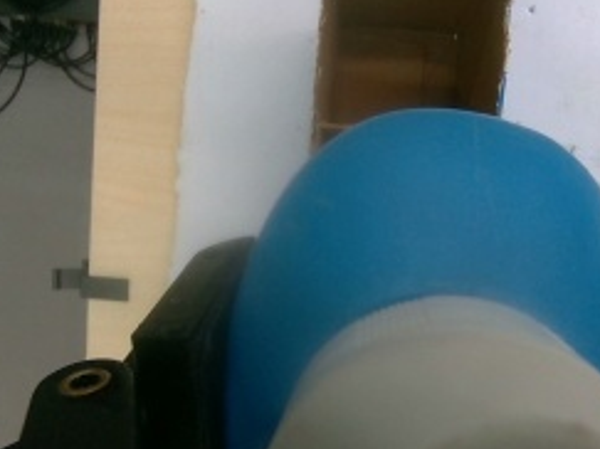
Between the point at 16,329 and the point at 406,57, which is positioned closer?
the point at 406,57

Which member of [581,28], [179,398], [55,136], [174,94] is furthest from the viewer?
[55,136]

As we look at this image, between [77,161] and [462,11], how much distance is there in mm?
999

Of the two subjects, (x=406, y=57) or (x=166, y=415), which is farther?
(x=406, y=57)

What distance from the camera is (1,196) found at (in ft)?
3.981

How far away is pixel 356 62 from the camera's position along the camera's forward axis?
17.18 inches

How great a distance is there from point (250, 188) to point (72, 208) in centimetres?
85.2

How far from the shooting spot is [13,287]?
4.019ft

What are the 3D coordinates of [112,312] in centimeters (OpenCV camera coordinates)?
(-17.1, 8.1, 50.6)

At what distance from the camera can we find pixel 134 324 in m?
0.504

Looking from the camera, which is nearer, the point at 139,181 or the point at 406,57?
the point at 406,57

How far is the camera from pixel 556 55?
16.72 inches

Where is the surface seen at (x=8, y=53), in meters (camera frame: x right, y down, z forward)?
(-0.598, -0.354, 1.173)

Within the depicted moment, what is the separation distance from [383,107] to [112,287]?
0.292 metres

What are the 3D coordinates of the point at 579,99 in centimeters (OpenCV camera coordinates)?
(23.0, -10.3, 42.5)

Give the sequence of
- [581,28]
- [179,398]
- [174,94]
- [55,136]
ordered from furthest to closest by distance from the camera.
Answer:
1. [55,136]
2. [174,94]
3. [581,28]
4. [179,398]

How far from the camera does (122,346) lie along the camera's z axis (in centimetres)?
50.6

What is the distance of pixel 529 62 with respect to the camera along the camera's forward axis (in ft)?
1.404

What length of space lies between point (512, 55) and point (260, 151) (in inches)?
8.80

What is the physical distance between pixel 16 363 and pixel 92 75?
2.156 feet

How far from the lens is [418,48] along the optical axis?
43.1 centimetres

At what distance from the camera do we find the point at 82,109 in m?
1.174

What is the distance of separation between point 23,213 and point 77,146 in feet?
0.626
